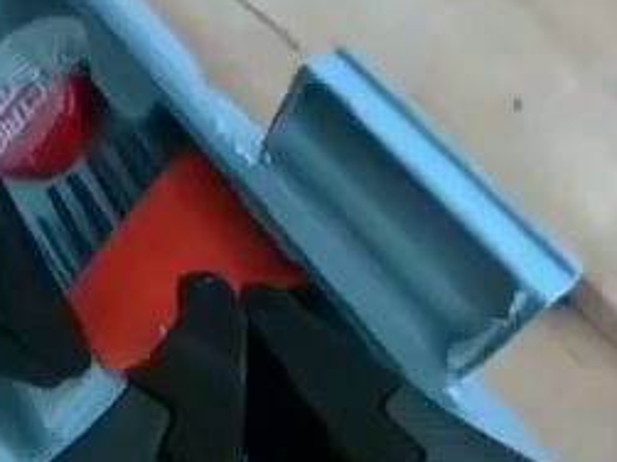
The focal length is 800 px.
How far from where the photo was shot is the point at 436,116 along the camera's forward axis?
0.129m

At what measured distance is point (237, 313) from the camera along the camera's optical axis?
0.093m

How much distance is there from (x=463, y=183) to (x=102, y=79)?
0.236 feet

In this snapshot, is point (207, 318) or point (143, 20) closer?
point (207, 318)

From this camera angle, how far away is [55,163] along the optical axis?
0.498ft

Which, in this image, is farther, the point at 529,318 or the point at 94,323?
the point at 94,323

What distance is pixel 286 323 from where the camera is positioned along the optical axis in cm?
9.1

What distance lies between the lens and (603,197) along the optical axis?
119mm

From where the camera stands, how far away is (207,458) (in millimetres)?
62

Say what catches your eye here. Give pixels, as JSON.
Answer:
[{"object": "red holder", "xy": [168, 261]}]

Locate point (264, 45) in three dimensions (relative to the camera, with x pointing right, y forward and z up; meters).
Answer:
(-0.008, 0.142, 0.033)

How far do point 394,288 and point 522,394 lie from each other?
2.3cm

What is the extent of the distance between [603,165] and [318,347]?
57 mm

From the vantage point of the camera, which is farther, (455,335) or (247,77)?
(247,77)

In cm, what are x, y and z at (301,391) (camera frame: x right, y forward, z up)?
(-0.1, 7.5, -1.5)

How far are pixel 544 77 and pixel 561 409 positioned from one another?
0.155 ft

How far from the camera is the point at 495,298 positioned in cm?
11.6

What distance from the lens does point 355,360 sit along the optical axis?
8.3 cm
